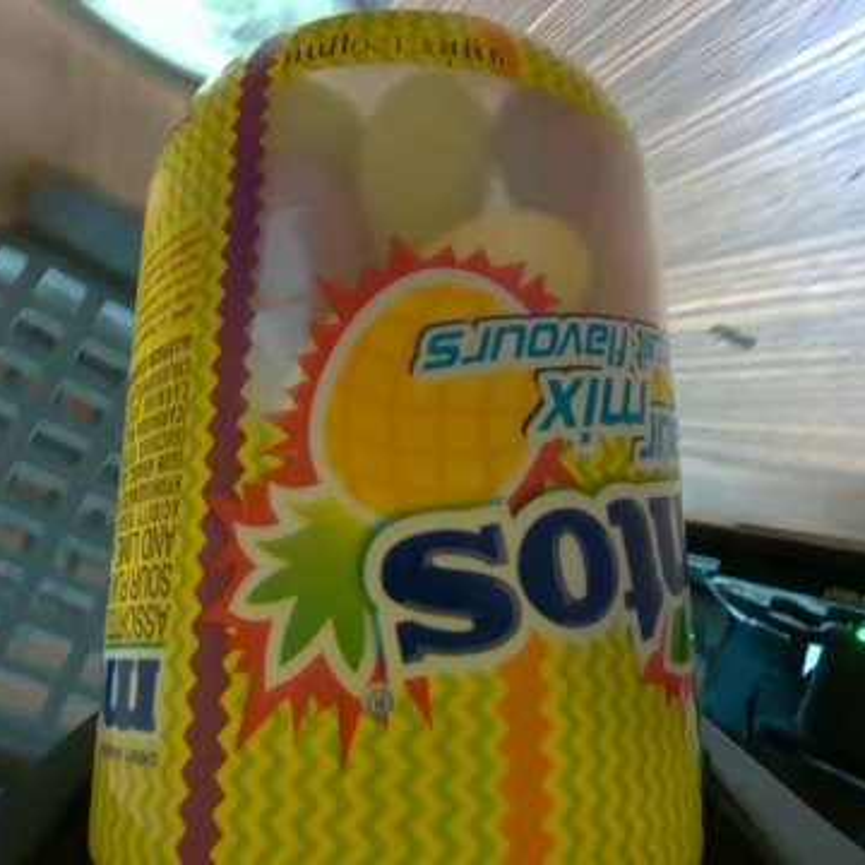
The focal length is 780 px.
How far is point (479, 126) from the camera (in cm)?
7.2
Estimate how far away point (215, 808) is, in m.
0.06
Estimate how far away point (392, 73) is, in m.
0.07
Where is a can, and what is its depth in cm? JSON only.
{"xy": [400, 683], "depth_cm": 5.9}
